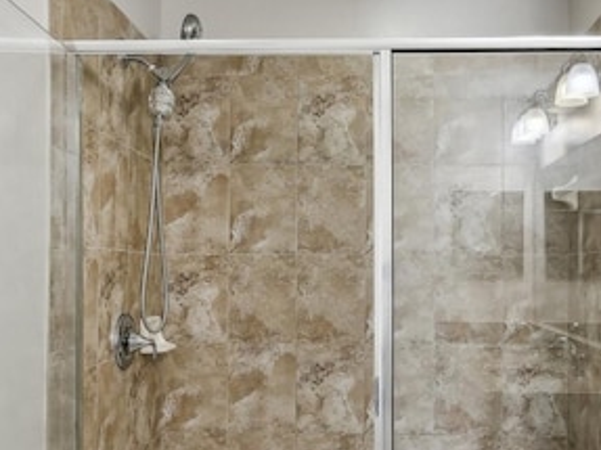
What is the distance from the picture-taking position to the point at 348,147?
3127 millimetres

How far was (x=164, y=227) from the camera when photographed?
10.5ft

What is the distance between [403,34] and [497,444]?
5.67ft

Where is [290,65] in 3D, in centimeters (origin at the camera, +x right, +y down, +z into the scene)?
(-3, -60, 317)

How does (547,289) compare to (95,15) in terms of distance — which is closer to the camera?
(547,289)

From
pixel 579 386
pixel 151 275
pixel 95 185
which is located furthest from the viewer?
pixel 151 275

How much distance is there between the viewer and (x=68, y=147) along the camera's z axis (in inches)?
89.8

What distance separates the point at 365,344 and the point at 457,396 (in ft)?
3.55

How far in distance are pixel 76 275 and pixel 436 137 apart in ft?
3.48

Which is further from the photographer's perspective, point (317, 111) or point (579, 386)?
point (317, 111)

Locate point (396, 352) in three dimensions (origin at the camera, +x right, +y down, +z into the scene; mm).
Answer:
(250, 332, 2066)

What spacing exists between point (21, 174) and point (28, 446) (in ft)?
2.06

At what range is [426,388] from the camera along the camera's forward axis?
205 cm

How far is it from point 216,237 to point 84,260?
2.81 feet

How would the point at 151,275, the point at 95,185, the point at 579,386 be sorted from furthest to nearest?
the point at 151,275
the point at 95,185
the point at 579,386

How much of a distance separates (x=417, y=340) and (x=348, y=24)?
155 cm

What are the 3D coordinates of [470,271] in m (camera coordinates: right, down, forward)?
(0.44, 0.12, 2.05)

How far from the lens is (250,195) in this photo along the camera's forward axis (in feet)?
10.5

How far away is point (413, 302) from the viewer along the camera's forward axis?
6.78 feet

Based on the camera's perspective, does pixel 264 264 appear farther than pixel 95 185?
Yes

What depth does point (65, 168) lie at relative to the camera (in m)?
2.26

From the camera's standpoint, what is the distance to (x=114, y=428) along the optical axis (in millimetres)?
2607

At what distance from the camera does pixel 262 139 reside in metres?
3.19
